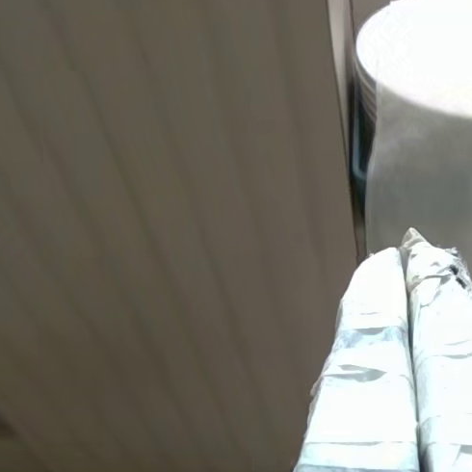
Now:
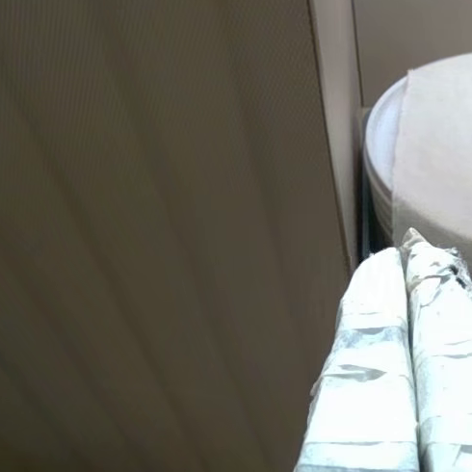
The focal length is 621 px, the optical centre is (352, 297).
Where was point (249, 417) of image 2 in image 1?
[264, 260]
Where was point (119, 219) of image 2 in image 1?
[177, 71]
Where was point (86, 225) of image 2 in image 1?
[152, 77]
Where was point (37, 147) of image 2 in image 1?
[124, 9]
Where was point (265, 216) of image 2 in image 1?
[282, 68]
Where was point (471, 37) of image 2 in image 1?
out of view
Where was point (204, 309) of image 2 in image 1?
[234, 153]
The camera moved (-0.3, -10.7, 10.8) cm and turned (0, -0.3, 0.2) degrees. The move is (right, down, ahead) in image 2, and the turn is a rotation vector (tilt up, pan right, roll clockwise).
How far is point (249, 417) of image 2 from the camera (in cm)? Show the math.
Same point in image 1: (264, 260)
Lens distortion: small
With the camera's turn undone = (264, 260) rotated by (0, 0.3, -0.2) degrees = (267, 260)
Shift in y = 260 - 417 = -157 px
Pixels from centre = 260 - 297 = -37 px
Depth = (focal length · move down - pixels from centre · move ahead) / shift = (621 · (-10.7) - (-37) · 10.8) / (-157) = (-6644.7 - (-399.6)) / (-157) = -6245.1 / (-157) = 39.8 cm
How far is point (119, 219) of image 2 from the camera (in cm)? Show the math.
Same point in image 1: (177, 71)
Lens distortion: small
With the camera's turn undone = (177, 71) rotated by (0, 0.3, -0.2) degrees = (180, 72)
Shift in y = 72 - 219 = -147 px
Pixels from centre = 72 - 297 = -225 px
Depth = (focal length · move down - pixels from centre · move ahead) / shift = (621 · (-10.7) - (-225) · 10.8) / (-147) = (-6644.7 - (-2430)) / (-147) = -4214.7 / (-147) = 28.7 cm
